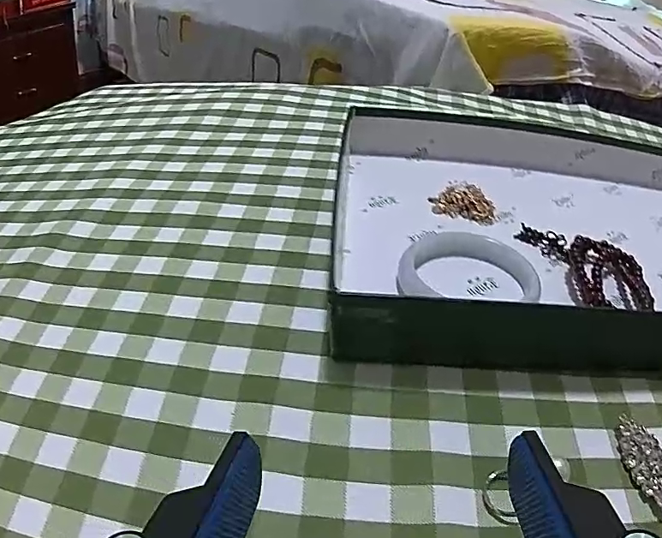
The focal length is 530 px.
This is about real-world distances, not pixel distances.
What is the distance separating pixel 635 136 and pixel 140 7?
1.400 metres

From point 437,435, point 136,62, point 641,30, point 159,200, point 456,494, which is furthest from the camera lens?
point 136,62

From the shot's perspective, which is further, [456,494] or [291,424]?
[291,424]

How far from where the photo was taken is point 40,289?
24.3 centimetres

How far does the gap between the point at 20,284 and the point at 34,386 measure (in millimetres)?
78

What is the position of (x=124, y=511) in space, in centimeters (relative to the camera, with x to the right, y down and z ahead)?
(-7.0, 7.8, 15.1)

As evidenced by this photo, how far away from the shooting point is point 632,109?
831mm

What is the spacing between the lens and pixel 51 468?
0.162 metres

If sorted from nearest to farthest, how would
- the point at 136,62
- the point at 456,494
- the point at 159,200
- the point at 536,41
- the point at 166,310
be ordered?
1. the point at 456,494
2. the point at 166,310
3. the point at 159,200
4. the point at 536,41
5. the point at 136,62

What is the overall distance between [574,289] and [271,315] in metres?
0.153

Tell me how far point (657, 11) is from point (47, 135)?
1923 millimetres

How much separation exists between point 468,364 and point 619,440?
7.0 centimetres

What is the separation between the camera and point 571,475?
0.540 feet

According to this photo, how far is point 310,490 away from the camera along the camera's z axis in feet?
0.531

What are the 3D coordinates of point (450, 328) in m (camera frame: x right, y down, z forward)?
(0.045, 0.022, 0.195)

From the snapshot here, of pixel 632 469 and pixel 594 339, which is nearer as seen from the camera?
pixel 632 469

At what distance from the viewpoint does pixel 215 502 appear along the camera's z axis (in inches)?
3.48

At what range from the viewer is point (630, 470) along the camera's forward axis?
6.42 inches

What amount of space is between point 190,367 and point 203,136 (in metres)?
0.246

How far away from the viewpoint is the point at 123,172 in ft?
1.143

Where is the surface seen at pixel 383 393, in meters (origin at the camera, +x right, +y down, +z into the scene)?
(0.020, 0.047, 0.197)

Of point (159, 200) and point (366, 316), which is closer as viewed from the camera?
point (366, 316)

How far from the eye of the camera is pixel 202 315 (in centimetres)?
23.2
